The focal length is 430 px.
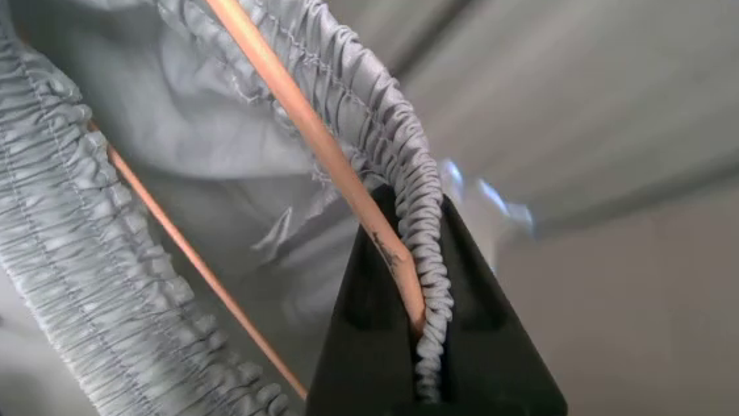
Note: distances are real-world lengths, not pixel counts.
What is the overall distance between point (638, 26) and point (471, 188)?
0.815 m

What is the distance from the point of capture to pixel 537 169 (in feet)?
4.939

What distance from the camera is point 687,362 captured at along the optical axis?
40.03 inches

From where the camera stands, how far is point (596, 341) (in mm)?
1219

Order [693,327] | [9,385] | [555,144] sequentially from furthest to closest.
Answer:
[555,144], [693,327], [9,385]

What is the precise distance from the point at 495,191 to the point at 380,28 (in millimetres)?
830

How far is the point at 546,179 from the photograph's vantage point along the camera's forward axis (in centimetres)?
155.0

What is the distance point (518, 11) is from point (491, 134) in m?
0.444

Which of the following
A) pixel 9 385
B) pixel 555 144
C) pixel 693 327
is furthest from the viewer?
pixel 555 144

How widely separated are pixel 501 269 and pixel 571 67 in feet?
2.639

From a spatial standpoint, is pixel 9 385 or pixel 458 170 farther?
pixel 458 170

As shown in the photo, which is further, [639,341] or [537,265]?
[537,265]

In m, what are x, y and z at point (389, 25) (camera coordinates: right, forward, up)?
(0.053, 1.133, 0.491)

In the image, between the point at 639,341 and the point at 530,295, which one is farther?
the point at 530,295

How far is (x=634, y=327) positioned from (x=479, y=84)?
2.660 ft

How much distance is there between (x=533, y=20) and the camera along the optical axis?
1.047m

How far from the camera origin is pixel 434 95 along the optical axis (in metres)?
1.332

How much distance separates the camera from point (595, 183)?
59.53 inches

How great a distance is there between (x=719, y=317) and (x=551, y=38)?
80.0cm

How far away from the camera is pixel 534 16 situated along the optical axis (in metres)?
1.036

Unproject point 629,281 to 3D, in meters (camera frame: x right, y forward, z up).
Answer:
(0.758, 1.225, -0.213)

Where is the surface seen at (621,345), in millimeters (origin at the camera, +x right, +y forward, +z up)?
(695, 1158, -380)

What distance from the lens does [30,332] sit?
876mm
